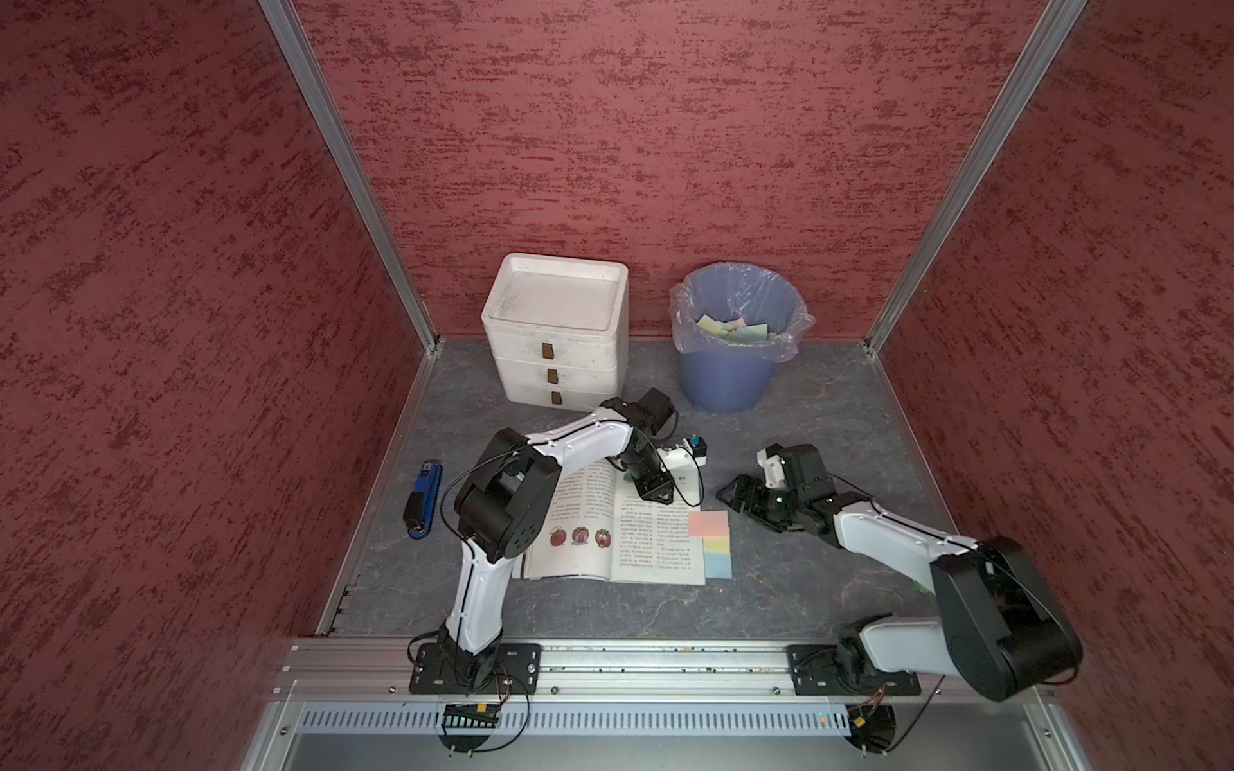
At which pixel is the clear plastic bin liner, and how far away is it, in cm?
(725, 308), 106.3 cm
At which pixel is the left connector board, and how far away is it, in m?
(454, 716), 0.736 m
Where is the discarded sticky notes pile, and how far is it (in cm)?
(735, 328), 106.1 cm
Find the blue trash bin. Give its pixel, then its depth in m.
(726, 376), 0.983 m
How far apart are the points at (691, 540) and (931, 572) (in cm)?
46.9
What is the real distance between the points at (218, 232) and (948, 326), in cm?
129.3
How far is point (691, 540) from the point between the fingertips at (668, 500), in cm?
8.7
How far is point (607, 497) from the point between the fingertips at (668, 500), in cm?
11.9
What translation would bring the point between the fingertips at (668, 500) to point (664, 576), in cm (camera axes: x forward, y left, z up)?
-5.5, 1.0, -12.7
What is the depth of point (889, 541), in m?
0.557
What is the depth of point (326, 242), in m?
0.852
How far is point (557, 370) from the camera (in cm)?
98.5
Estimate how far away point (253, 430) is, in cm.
68.9
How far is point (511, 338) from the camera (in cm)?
93.1
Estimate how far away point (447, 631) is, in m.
0.646
